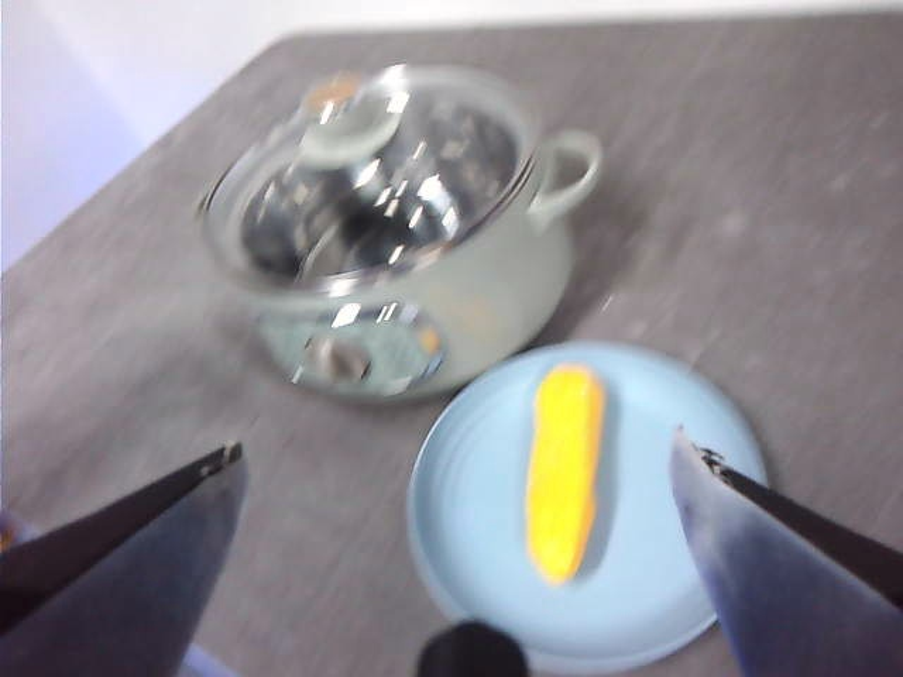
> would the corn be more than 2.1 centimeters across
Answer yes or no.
Yes.
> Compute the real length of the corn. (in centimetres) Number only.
13.0
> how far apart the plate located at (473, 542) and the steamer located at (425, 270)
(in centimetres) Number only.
16.4
